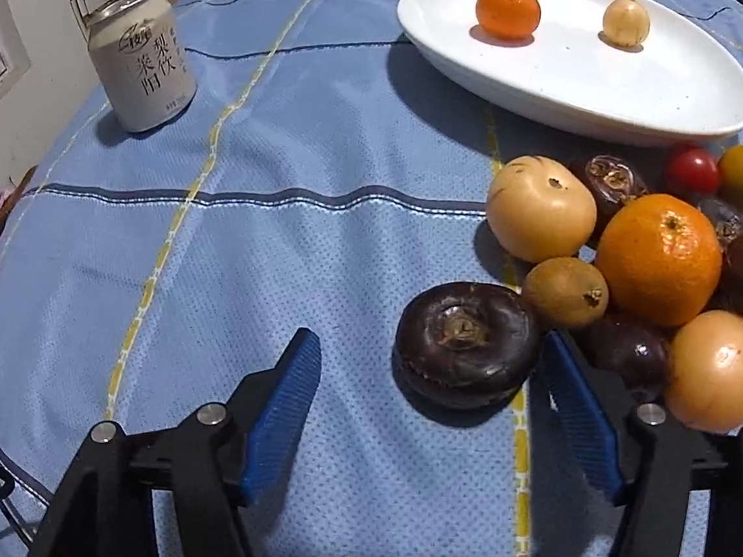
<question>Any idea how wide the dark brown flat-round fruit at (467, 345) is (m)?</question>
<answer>0.043 meters</answer>
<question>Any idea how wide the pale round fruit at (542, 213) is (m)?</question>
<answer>0.039 meters</answer>
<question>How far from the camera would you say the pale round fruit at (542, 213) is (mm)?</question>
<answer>130 millimeters</answer>
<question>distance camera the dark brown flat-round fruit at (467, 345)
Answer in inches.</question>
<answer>4.3 inches</answer>
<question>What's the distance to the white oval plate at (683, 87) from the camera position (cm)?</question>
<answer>23.2 centimeters</answer>
